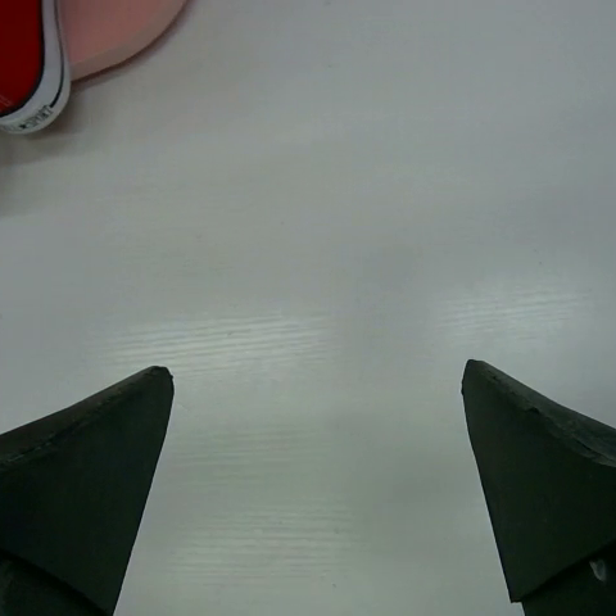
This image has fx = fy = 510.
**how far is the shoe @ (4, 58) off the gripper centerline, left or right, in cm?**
left 18.4 cm

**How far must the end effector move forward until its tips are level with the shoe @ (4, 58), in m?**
about 0.219 m

